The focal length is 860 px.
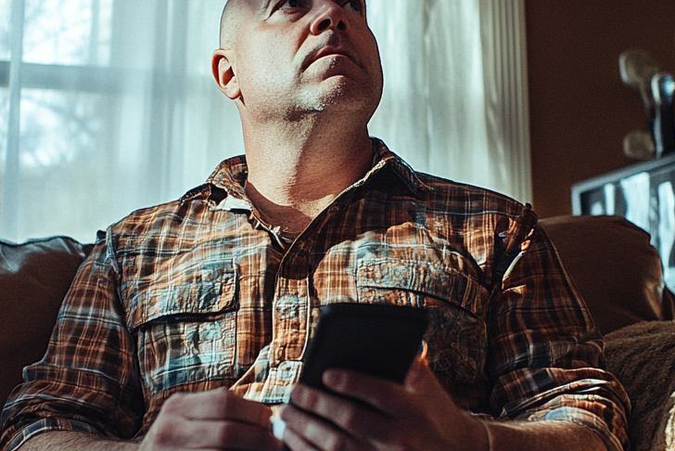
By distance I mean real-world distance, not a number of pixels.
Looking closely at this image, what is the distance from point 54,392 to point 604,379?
2.31ft

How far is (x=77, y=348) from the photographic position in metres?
1.17

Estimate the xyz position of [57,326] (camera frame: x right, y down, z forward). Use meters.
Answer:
(-0.40, 0.14, 1.21)

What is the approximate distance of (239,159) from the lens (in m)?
1.46

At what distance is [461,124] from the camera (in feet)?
9.70

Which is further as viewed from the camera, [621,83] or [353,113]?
[621,83]

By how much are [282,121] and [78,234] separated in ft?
4.62

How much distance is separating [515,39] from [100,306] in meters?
2.23

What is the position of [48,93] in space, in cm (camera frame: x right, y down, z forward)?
(-89, -40, 267)

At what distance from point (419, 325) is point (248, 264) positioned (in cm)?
53

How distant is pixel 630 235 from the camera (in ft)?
5.49

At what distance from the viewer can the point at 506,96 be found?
9.91 ft

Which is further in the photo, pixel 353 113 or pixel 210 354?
pixel 353 113

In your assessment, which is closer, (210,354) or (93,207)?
(210,354)

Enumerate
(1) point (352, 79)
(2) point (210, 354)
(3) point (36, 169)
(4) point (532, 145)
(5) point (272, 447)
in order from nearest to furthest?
(5) point (272, 447)
(2) point (210, 354)
(1) point (352, 79)
(3) point (36, 169)
(4) point (532, 145)

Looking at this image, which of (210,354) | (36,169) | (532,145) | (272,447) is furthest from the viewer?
(532,145)

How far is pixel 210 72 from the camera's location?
9.14ft

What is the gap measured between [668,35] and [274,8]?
231 cm

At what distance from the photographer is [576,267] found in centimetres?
155

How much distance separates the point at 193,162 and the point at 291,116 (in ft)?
4.59

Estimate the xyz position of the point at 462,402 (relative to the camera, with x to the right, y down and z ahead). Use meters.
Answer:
(0.16, 0.22, 1.07)

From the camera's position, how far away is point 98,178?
8.65 feet

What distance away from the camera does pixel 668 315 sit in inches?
65.3
